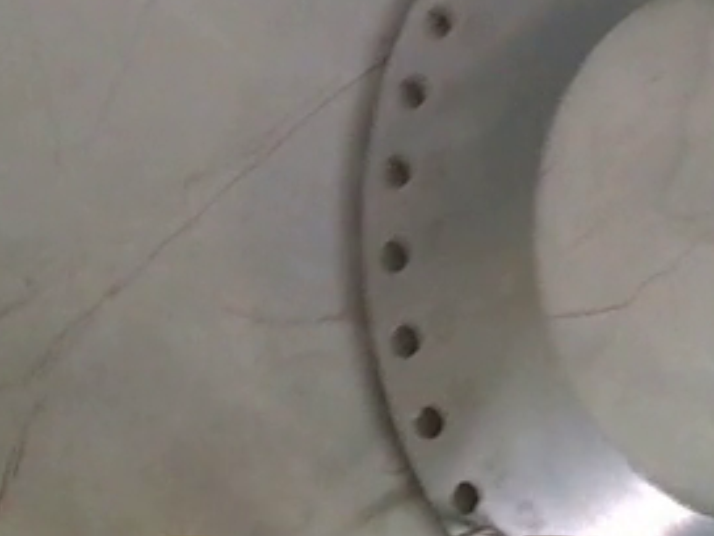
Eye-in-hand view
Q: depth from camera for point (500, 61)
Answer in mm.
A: It's roughly 151 mm from the lens.
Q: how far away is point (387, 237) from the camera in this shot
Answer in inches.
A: Looks like 5.6 in.
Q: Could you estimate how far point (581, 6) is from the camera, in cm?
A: I'd say 15.7 cm.
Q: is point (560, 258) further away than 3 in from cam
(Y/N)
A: Y
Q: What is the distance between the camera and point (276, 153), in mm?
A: About 138 mm.
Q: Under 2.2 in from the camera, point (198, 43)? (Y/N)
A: N
